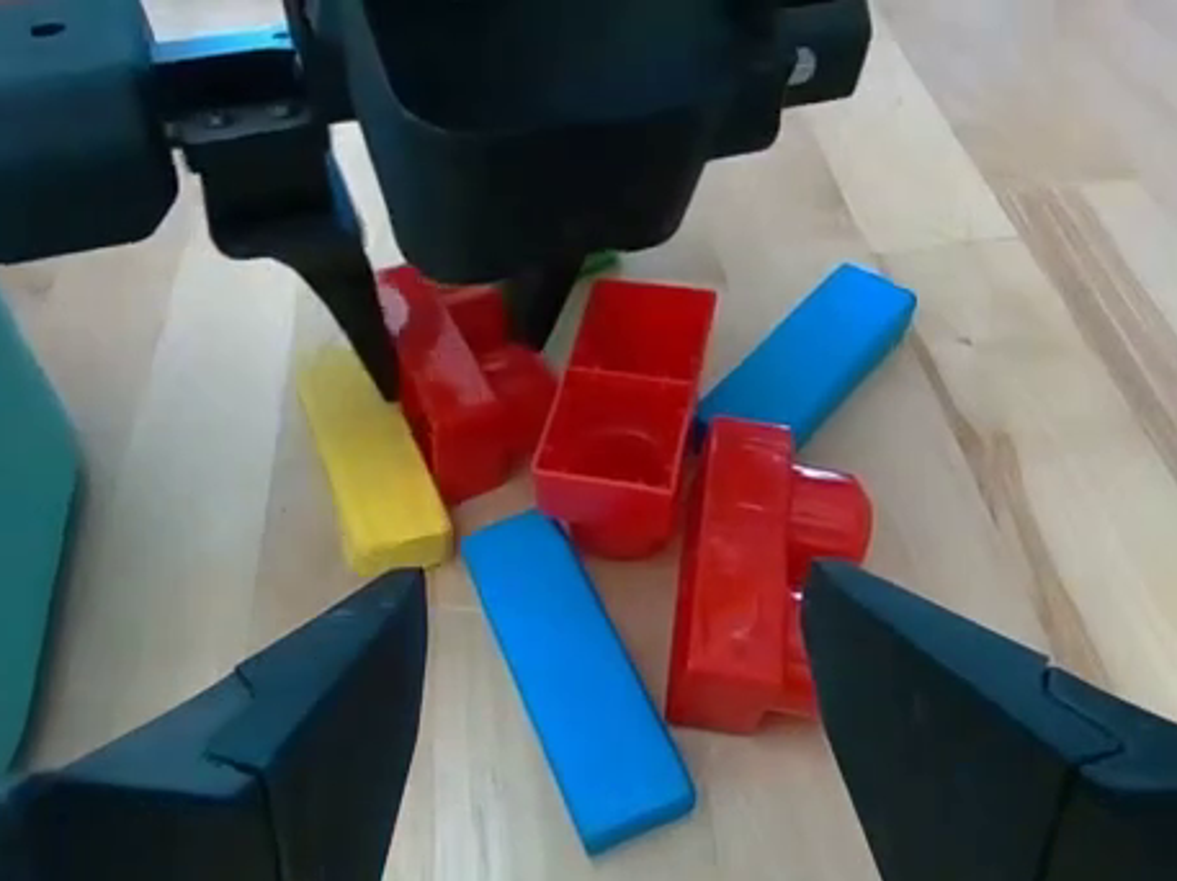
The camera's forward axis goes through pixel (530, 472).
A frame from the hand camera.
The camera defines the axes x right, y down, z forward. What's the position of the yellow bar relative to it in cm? (-4.1, -0.2, 21.7)
